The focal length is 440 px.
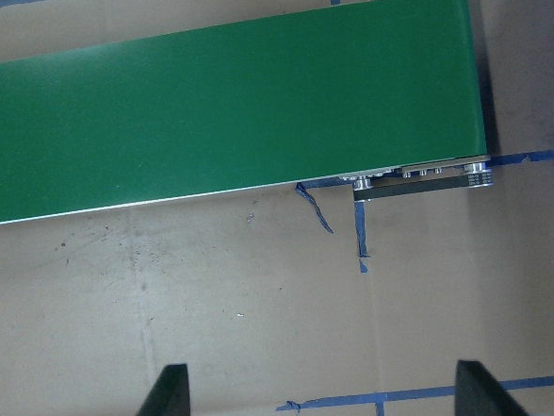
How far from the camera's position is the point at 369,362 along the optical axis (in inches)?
18.56

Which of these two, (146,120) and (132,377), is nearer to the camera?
(146,120)

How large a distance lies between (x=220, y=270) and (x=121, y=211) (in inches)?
5.03

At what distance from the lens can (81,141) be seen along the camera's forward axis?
41.7 centimetres

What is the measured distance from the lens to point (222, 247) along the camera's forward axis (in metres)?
0.481

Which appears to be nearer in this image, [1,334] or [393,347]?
[393,347]

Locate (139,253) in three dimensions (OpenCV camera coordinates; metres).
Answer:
(-0.151, 0.050, 0.488)

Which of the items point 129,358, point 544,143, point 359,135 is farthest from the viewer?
point 129,358

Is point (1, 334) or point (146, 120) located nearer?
point (146, 120)

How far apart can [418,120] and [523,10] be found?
18.8cm

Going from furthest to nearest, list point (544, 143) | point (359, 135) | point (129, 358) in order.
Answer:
1. point (129, 358)
2. point (544, 143)
3. point (359, 135)

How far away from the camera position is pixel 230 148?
406mm

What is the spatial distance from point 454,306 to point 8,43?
0.566 meters

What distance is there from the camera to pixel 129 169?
0.414m

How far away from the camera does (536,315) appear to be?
457 mm

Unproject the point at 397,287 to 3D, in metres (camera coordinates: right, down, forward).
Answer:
(0.129, 0.085, 0.467)

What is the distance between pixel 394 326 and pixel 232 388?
7.50 inches

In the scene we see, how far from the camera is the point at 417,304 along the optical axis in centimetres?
46.6

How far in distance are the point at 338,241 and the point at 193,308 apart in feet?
0.579

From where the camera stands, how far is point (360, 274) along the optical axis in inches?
18.51

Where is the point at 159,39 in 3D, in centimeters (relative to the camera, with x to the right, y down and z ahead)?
(-10.8, -15.5, 40.8)

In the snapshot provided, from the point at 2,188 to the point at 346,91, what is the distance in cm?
33.7

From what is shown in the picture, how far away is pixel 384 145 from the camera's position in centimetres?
39.5
